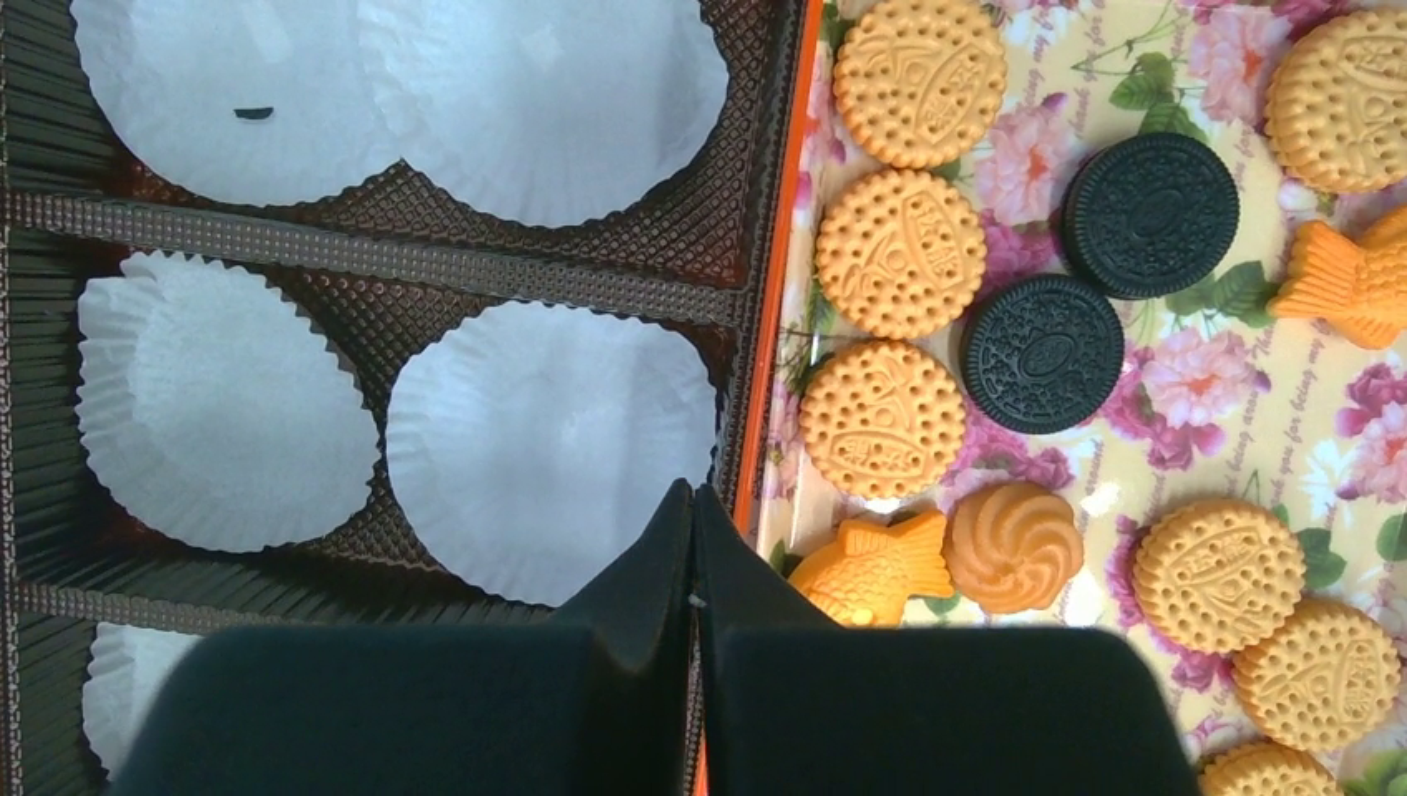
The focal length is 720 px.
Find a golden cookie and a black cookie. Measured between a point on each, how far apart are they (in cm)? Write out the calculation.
Golden cookie: pixel (881, 405), depth ≈ 20.9 cm
Black cookie: pixel (1150, 211), depth ≈ 19.7 cm
Offset in the image plane ≈ 9.0 cm
Depth offset = 20.9 − 19.7 = 1.2 cm
Total distance = √(offset in the image plane² + depth offset²) = √(9.0² + 1.2²) = 9.1 cm
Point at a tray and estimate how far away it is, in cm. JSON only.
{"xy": [1253, 413], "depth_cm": 21.8}
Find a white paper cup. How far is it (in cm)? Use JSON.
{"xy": [550, 423], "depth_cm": 22.2}
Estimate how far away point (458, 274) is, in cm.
17.7
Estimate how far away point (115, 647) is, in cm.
22.2
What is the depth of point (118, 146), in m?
0.20
